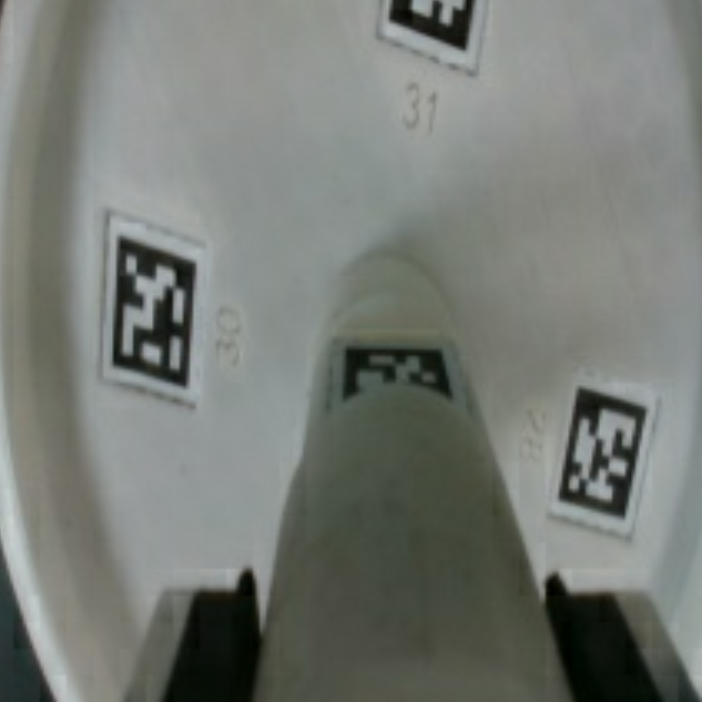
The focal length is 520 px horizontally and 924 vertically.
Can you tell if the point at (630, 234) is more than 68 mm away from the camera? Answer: yes
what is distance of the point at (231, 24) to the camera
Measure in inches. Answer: 5 in
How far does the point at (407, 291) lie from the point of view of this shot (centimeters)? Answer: 13 cm
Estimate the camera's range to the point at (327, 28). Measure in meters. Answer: 0.13 m
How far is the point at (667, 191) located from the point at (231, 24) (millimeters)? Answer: 113 mm
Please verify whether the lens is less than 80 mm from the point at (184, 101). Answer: no
